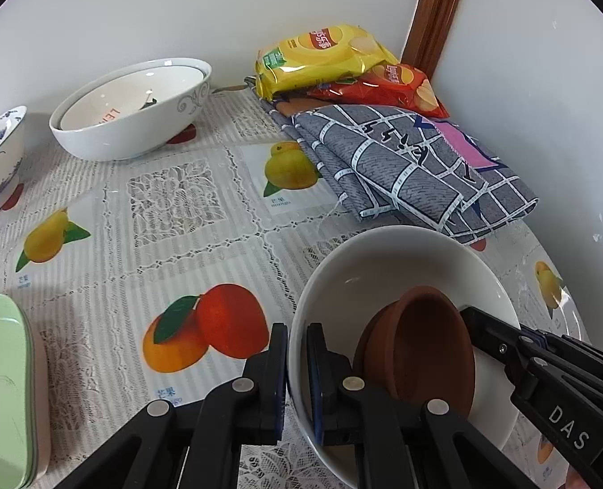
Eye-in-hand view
How far does the surface at (289, 63) lie from the point of view of this shot, in inches? 11.4 in
How far does the camera sit from the surface at (271, 238), in inches? 8.2 in
is the surface at (426, 246) closer than 10 in to the camera yes
What is the distance between the camera and the surface at (342, 98), in inches? 13.5 in
Of the surface at (76, 188) and the surface at (258, 323), which is a longer way from the camera? the surface at (76, 188)
I'd like the distance from the camera to the surface at (371, 216). Use inches. 8.6 in
